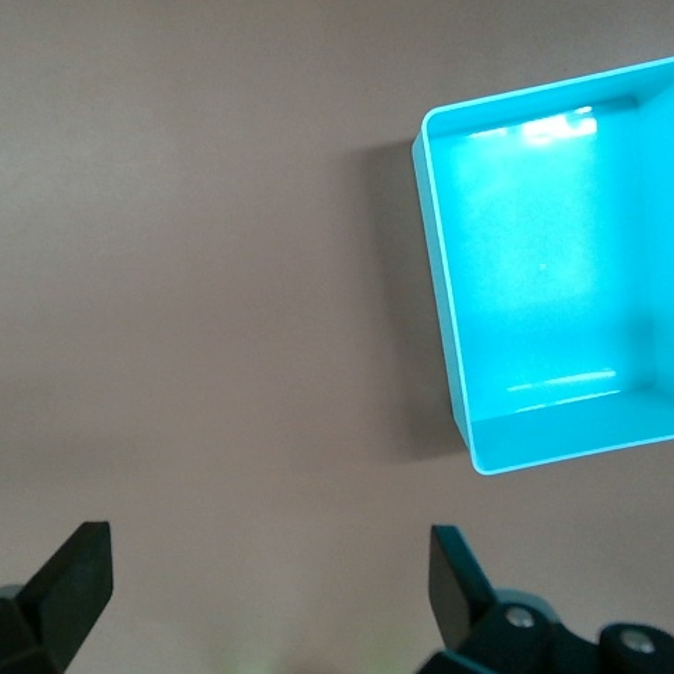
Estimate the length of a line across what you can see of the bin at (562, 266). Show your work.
Physical span ≈ 31.7 cm
Opposite edges: (564, 82), (623, 446)
Apparent span = √((623 − 564)² + (446 − 82)²) = 369 px
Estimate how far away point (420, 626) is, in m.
0.65
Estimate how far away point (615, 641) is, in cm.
9.6
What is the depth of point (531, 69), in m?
0.52
